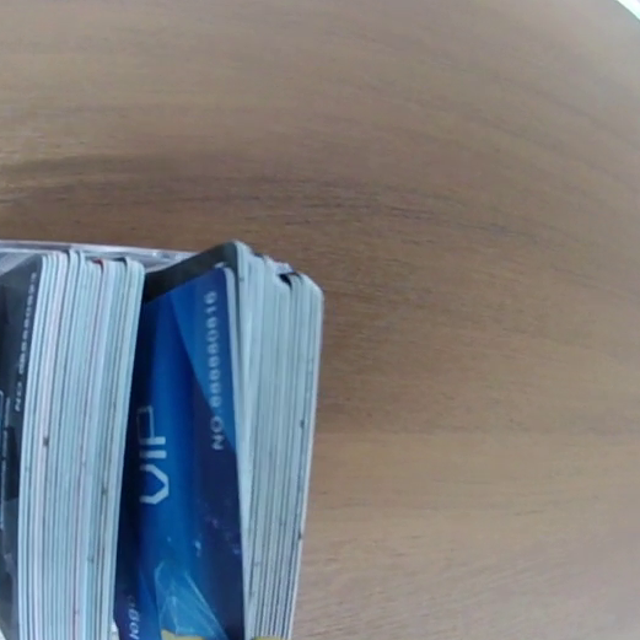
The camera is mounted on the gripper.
After a pan to centre the black VIP card seen at <6, 353> that goes twice as far as needed, on which side of centre does the black VIP card seen at <6, 353> end up, left or right? -> Right.
Suppose the black VIP card seen at <6, 353> stays put and the gripper edges left from the camera's view. Does the gap between them shrink? -> Yes.
